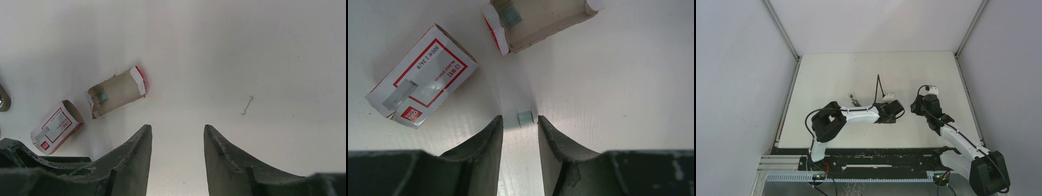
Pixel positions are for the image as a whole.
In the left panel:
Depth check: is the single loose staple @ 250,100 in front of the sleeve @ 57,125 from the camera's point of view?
yes
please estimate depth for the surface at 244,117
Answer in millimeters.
213
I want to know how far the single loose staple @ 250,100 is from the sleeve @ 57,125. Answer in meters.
0.233
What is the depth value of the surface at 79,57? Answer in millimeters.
291
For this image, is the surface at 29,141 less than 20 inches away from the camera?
yes
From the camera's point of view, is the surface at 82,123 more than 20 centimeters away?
yes
